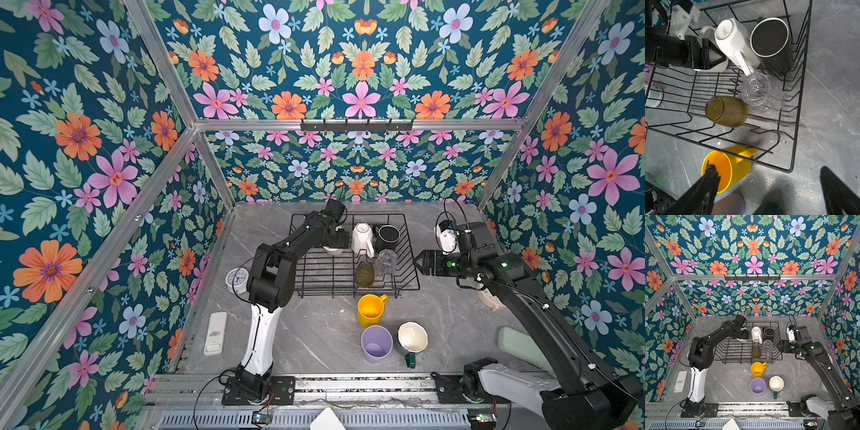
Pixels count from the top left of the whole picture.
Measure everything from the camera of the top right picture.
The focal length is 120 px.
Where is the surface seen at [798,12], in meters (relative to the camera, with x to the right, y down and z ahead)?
(0.136, -0.267, 0.338)

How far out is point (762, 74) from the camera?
0.770 feet

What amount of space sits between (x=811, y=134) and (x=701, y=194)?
0.272m

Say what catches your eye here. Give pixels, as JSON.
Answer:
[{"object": "olive-amber glass", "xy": [727, 111]}, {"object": "clear glass", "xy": [762, 93]}]

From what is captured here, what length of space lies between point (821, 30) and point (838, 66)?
10.9 cm

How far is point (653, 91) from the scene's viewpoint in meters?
0.544

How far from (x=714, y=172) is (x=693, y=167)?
41.6cm

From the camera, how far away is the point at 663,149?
1.704 ft

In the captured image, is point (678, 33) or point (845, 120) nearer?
point (845, 120)

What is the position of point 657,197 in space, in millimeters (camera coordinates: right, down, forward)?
(-326, 294, 477)

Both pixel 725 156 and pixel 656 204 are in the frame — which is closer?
pixel 725 156

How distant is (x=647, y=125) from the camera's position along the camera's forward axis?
59.2cm

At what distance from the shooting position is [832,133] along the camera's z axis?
259mm

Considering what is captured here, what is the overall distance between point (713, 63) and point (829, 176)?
321mm

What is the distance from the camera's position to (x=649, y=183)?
528mm

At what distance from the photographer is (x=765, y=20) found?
23.7 cm

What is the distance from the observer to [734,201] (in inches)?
12.36

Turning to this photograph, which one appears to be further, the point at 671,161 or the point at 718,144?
the point at 671,161
